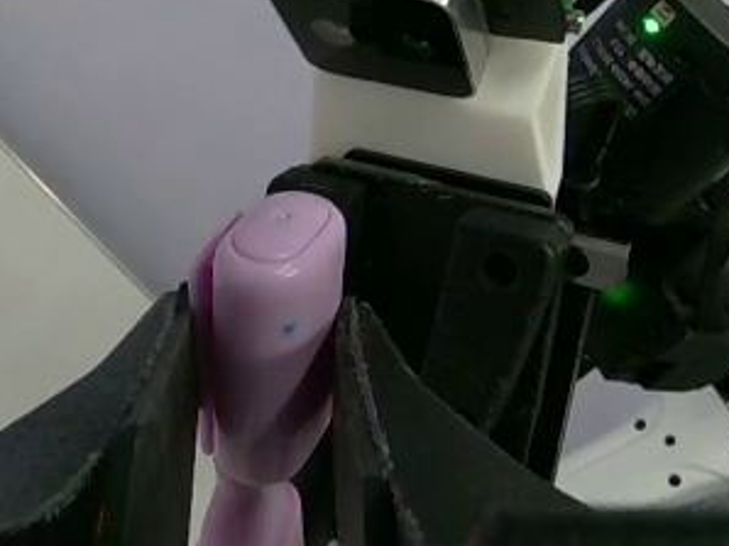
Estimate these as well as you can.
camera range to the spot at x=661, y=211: 277 mm
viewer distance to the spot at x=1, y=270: 684 mm
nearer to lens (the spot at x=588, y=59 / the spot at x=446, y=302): the spot at x=446, y=302
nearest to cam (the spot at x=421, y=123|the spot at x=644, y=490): the spot at x=421, y=123
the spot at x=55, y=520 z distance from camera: 65 mm
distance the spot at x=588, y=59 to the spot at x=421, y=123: 71 mm
